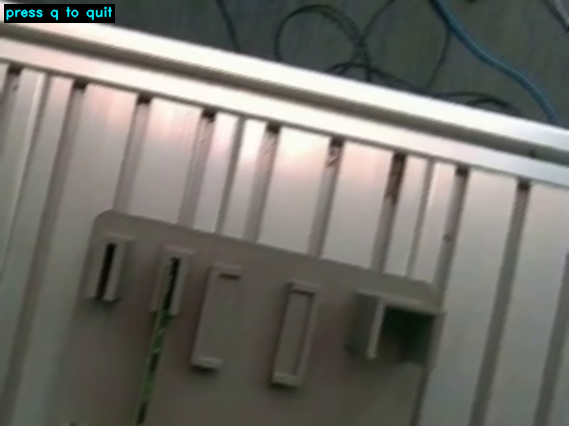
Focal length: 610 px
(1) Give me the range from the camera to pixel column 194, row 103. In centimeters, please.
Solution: 36.6 centimetres
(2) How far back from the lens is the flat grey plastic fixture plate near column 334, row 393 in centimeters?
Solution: 35.6 centimetres
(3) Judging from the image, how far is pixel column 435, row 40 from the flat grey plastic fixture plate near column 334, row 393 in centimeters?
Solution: 106.9 centimetres
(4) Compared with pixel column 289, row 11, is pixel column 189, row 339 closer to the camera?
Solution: Yep
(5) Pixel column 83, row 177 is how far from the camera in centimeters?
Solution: 35.1 centimetres
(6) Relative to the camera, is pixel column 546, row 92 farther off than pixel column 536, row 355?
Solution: Yep
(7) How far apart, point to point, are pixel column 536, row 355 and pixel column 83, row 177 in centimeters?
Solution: 29.6 centimetres
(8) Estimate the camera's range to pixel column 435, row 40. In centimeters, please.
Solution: 128.5 centimetres
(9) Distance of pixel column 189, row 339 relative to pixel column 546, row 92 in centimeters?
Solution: 117.9 centimetres
